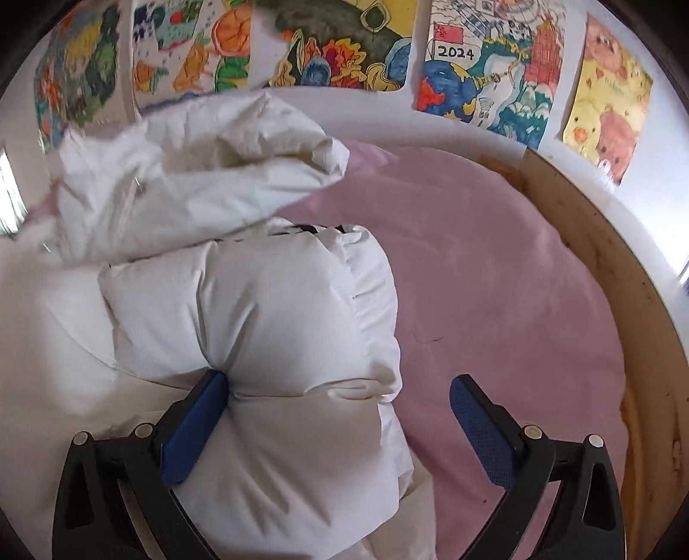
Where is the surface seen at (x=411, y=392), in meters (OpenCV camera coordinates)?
(0.043, 0.056, 0.147)

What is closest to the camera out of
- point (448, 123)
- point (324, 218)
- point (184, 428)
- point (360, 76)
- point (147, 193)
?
point (184, 428)

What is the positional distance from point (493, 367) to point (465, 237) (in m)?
0.115

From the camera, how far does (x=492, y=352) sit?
14.9 centimetres

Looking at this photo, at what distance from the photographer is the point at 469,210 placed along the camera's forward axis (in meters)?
0.227

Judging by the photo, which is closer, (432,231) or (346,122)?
(432,231)

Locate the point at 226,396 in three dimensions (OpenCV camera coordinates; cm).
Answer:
(-4.9, 4.2, 10.1)

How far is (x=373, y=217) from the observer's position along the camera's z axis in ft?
0.789

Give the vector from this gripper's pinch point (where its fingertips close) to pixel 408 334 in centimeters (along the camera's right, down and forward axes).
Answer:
(4.4, -1.3, 3.8)

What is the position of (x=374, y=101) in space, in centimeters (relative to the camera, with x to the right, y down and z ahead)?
(5.8, -33.2, 35.3)

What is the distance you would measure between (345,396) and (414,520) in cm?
8.0

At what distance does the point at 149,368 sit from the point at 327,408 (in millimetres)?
81

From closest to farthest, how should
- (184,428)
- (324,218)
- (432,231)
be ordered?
(184,428)
(432,231)
(324,218)

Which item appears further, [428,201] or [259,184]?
[428,201]

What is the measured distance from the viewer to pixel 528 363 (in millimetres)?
139

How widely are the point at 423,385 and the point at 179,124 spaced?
0.376 metres

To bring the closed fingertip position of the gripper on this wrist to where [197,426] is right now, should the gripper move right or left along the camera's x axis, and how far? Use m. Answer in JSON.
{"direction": "left", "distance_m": 0.052}

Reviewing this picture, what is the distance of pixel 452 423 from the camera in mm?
133

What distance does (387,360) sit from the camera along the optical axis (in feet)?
0.357

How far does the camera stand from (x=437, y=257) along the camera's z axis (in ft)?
0.650

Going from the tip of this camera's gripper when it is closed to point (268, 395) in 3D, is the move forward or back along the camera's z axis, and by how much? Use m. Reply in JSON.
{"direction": "back", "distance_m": 0.029}

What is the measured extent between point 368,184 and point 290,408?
10.16 inches

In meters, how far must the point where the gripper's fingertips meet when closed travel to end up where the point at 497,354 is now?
0.103

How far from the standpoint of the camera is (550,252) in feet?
0.587

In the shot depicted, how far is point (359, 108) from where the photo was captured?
0.364 meters

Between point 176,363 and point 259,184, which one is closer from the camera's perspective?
point 176,363

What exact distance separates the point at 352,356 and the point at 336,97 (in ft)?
1.443
